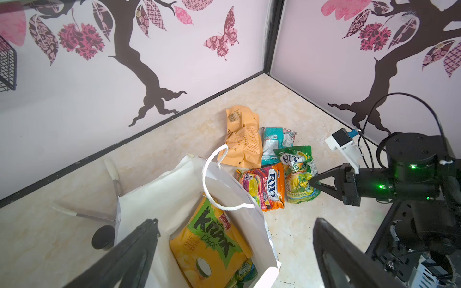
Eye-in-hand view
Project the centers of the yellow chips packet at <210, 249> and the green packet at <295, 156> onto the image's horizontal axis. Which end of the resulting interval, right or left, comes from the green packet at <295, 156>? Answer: right
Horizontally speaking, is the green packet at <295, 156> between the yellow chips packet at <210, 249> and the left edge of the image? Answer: no
